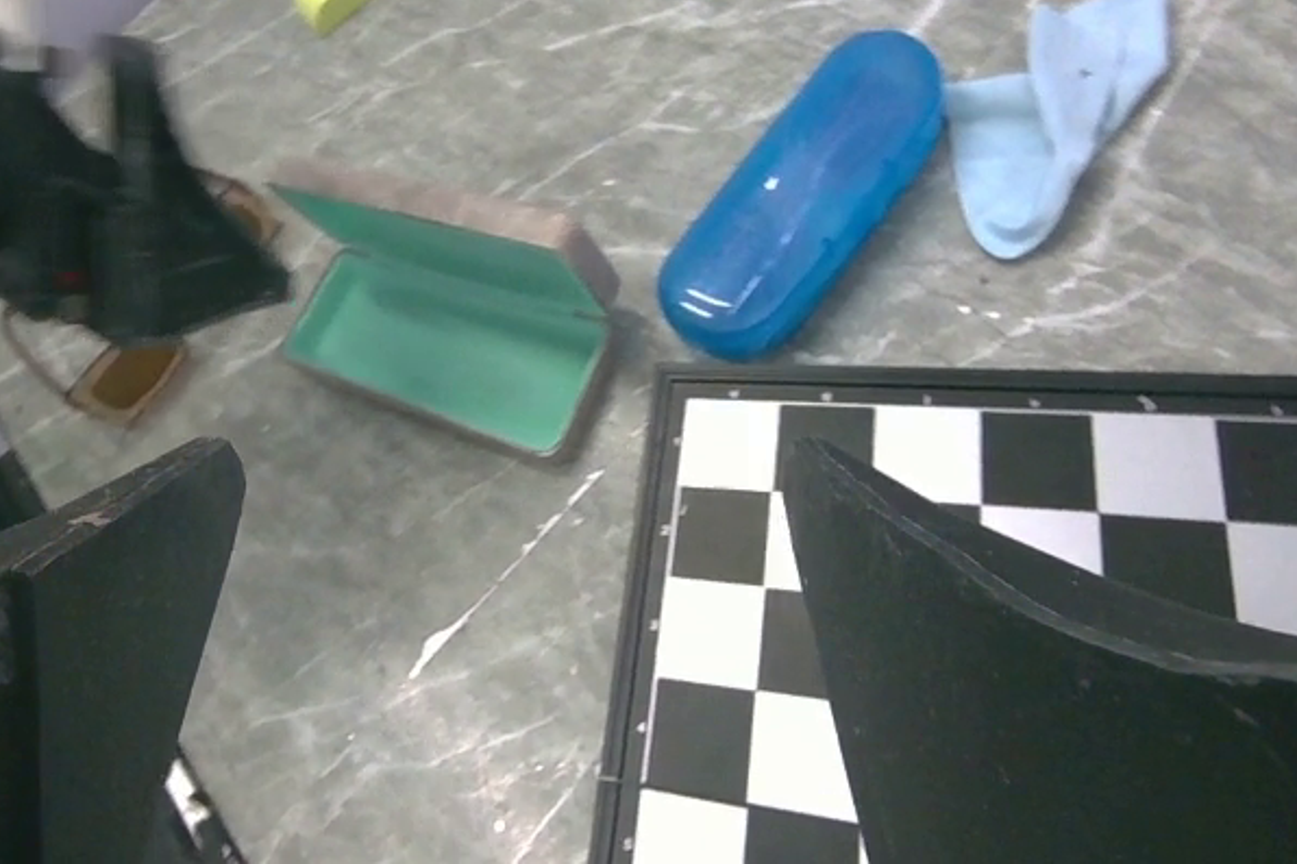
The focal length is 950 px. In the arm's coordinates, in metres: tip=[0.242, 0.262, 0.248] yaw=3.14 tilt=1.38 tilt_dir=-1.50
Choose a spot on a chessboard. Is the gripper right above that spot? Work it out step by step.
Chessboard: at (1121, 536)
Going straight down, the gripper lands at: (742, 671)
Offset right in the image ~ 0.127 m
Offset up in the image ~ 0.034 m
Image right, in the arm's axes = (cos(yaw), sin(yaw)) = (cos(3.14), sin(3.14)) = (-1.000, 0.002)
Image up, in the arm's axes = (-sin(yaw), cos(yaw)) = (-0.002, -1.000)
Move = offset right * image right + offset up * image up = 0.127 * (-1.000, 0.002) + 0.034 * (-0.002, -1.000) = (-0.127, -0.034) m
New position = tip + move = (0.242, 0.262) + (-0.127, -0.034) = (0.115, 0.228) m
Distance to move = sqrt((-0.127)**2 + (-0.034)**2) = 0.131 m
Lined up (within 0.02 m)? 0.131 >= 0.02, so no
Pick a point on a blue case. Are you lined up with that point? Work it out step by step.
Blue case: at (801, 192)
Going straight down, the gripper lands at: (742, 671)
Offset right in the image ~ 0.046 m
Offset up in the image ~ 0.179 m
Image right, in the arm's axes = (cos(yaw), sin(yaw)) = (cos(3.14), sin(3.14)) = (-1.000, 0.002)
Image up, in the arm's axes = (-sin(yaw), cos(yaw)) = (-0.002, -1.000)
Move = offset right * image right + offset up * image up = 0.046 * (-1.000, 0.002) + 0.179 * (-0.002, -1.000) = (-0.046, -0.179) m
New position = tip + move = (0.242, 0.262) + (-0.046, -0.179) = (0.196, 0.083) m
Distance to move = sqrt((-0.046)**2 + (-0.179)**2) = 0.185 m
Lined up (within 0.02 m)? 0.185 >= 0.02, so no
